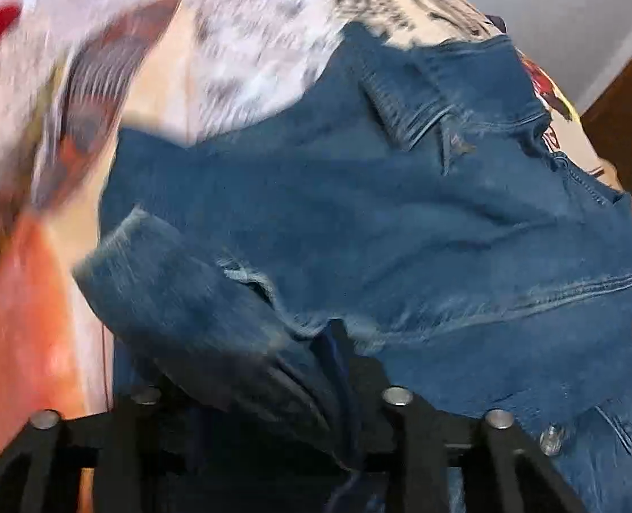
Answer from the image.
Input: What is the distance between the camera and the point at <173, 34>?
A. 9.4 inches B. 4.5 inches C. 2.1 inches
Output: A. 9.4 inches
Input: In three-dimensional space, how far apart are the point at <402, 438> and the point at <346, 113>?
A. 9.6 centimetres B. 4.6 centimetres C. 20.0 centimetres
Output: C. 20.0 centimetres
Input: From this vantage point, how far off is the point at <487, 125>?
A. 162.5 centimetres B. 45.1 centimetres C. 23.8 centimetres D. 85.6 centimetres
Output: C. 23.8 centimetres
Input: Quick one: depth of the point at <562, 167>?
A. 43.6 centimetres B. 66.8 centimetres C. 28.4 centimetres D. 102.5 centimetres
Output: C. 28.4 centimetres
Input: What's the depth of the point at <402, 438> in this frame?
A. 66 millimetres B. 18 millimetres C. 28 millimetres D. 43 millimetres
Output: A. 66 millimetres
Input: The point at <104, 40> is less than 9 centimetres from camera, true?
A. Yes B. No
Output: B. No
